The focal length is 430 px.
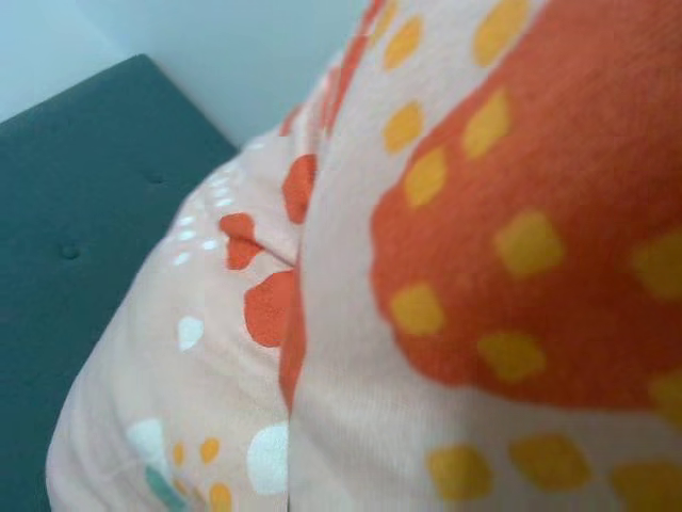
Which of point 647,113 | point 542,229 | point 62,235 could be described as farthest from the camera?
point 62,235

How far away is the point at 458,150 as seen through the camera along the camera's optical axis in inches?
3.32

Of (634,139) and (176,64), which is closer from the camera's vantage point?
(634,139)

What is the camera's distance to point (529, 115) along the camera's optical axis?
7.7cm

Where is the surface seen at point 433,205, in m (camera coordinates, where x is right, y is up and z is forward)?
(0.019, 0.009, 0.089)

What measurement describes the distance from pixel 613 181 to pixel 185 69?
0.94 m

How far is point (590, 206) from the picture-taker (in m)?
0.07

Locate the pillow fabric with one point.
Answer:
(426, 319)

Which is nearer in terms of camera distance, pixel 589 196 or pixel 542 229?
pixel 589 196

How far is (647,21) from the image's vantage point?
0.232 ft

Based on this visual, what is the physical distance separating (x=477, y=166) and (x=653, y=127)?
2.8 cm

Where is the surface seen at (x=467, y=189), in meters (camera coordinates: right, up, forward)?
(0.024, 0.012, 0.083)

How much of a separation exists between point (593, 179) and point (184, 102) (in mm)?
950

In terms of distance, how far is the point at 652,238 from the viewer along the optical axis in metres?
0.09

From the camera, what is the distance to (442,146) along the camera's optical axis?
0.286ft

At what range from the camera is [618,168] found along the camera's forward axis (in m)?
0.07

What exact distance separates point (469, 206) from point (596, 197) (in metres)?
0.02

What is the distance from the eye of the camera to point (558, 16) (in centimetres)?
7.8
